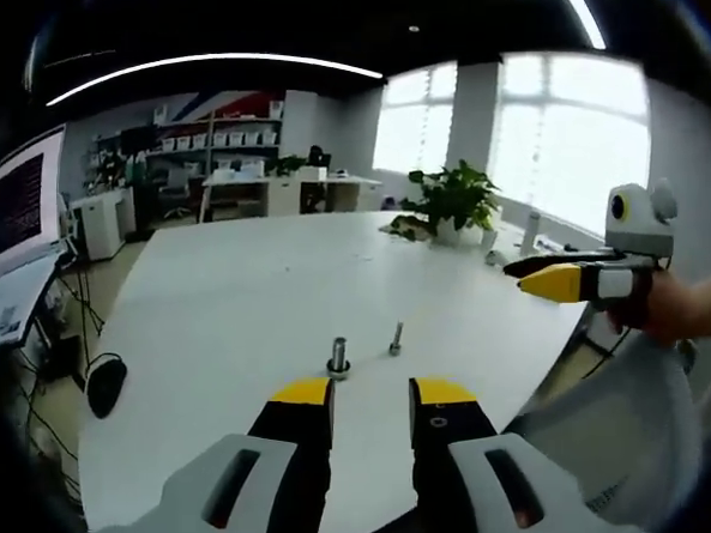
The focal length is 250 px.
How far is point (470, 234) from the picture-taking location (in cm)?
110.4

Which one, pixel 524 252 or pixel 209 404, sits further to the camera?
pixel 524 252

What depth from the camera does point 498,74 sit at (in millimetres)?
1908

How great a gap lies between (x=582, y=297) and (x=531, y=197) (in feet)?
8.473

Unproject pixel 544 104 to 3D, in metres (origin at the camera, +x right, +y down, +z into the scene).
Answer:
(1.883, -1.655, 1.616)

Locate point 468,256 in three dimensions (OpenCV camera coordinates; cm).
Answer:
(43.9, -3.8, 92.2)

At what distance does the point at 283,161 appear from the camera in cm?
337.6

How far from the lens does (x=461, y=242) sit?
108.3cm

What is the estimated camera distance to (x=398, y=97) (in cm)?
360.7

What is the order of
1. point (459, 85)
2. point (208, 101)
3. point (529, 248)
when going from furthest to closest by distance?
point (208, 101)
point (459, 85)
point (529, 248)

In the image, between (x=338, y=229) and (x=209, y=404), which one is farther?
(x=338, y=229)

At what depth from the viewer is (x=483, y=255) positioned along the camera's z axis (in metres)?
0.969

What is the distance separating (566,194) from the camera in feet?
5.544

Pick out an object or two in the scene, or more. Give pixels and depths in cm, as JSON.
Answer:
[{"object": "white table", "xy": [243, 286], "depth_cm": 56.2}, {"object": "smaller upright bolt", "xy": [396, 341], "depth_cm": 40.4}, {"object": "threaded stud", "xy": [338, 357], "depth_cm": 34.0}]

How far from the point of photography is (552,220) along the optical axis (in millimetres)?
1847

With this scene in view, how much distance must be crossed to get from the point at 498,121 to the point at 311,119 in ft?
14.229

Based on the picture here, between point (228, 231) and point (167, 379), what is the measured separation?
0.755 meters

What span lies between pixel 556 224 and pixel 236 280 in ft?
8.341
